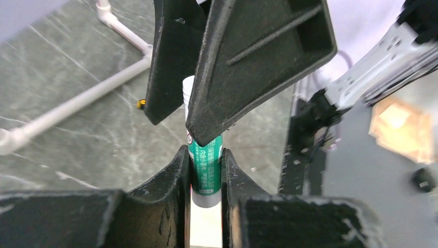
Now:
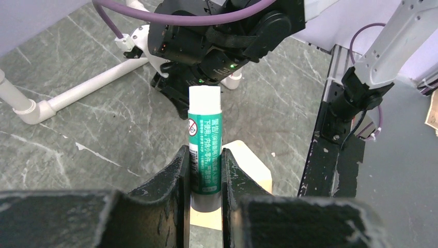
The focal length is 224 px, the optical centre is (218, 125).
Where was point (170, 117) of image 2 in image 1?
[154, 138]
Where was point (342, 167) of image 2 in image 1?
[311, 177]
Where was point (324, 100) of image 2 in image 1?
[292, 115]
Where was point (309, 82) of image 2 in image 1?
[279, 99]
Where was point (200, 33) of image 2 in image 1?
moved
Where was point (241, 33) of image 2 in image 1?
moved
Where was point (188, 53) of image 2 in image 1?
moved
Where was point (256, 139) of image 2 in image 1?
[237, 155]
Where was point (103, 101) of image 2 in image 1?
[82, 124]
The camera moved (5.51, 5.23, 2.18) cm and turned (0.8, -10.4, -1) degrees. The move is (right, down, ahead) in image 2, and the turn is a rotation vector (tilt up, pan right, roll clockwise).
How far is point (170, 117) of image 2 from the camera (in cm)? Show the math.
In image 1: (154, 138)
Lens distortion: small
With the camera's turn undone = (154, 138) rotated by (-0.8, 10.4, 1) degrees = (196, 140)
Shift in x = 196 − 170 = 26 px
Pixels from centre = 196 − 218 = -22 px
Depth = (focal length × move right − pixels from centre × move ahead) ÷ shift = (224 × 5.51 − (-22) × 2.18) ÷ 26 = (1234.24 − (-47.96)) ÷ 26 = 1282.2 ÷ 26 = 49.3 cm
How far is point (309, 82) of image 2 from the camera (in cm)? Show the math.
In image 1: (279, 99)
Lens distortion: small
With the camera's turn undone = (279, 99) rotated by (-0.8, 10.4, 1) degrees = (326, 102)
Shift in y = 102 − 82 = 20 px
Pixels from centre = 102 − 125 = -23 px
Depth = (focal length × move down − pixels from centre × move ahead) ÷ shift = (224 × 5.23 − (-23) × 2.18) ÷ 20 = (1171.52 − (-50.14)) ÷ 20 = 1221.66 ÷ 20 = 61.1 cm
